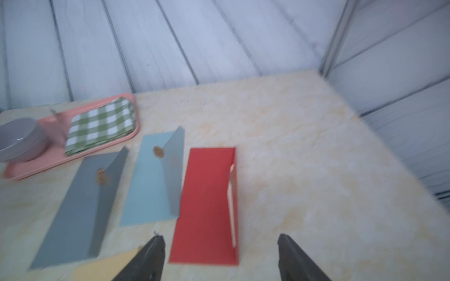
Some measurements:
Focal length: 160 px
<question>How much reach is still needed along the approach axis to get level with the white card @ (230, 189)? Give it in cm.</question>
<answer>Roughly 15.8 cm.</answer>
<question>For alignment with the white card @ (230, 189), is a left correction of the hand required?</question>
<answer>No.</answer>
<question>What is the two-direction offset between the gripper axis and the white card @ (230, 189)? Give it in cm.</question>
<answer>Right 1.3 cm, down 9.7 cm.</answer>
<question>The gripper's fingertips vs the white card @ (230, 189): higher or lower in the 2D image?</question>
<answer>Lower.</answer>
